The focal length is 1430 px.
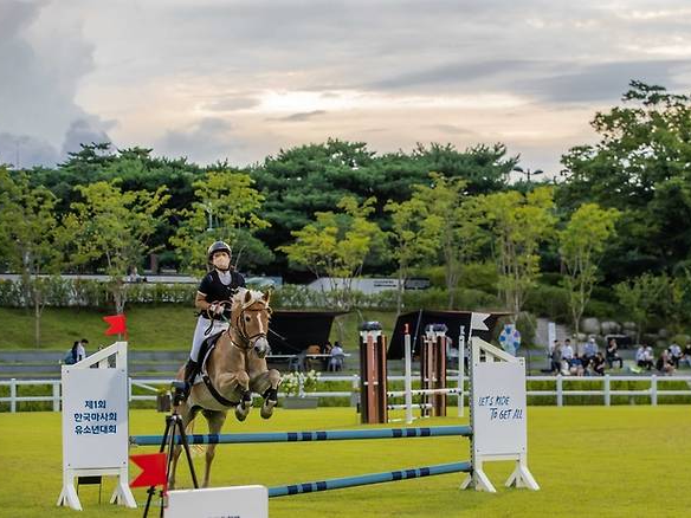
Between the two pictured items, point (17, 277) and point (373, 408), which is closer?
point (373, 408)

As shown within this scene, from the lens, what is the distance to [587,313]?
64.5 meters

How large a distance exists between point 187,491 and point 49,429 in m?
17.8

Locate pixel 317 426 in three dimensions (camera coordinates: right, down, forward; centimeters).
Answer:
(-50, 299, 2557)

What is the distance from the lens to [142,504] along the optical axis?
12950mm

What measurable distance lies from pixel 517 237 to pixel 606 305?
7.11m

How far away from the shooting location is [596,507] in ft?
41.2

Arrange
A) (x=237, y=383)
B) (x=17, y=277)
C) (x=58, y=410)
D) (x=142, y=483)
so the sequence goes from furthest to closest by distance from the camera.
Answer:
1. (x=17, y=277)
2. (x=58, y=410)
3. (x=237, y=383)
4. (x=142, y=483)

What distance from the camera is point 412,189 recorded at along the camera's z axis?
223 ft

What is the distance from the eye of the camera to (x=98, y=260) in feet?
217

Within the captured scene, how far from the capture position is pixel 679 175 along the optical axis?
66.6m

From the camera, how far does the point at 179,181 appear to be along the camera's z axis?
217 feet

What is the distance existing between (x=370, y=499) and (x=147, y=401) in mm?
21833

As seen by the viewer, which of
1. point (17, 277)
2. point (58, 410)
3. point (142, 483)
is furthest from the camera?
point (17, 277)

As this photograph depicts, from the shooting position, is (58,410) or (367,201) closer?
(58,410)

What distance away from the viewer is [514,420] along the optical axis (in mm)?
14021

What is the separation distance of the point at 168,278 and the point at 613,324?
1957 cm

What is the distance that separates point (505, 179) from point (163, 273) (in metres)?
18.6

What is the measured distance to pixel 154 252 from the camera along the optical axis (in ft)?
214

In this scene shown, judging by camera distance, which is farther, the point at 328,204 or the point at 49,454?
the point at 328,204

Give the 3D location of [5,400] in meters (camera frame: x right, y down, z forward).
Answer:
(-7.96, 3.31, 33.55)

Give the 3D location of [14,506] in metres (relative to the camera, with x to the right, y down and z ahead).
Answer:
(-2.98, 2.23, 12.91)

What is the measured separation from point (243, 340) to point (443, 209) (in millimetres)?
48359
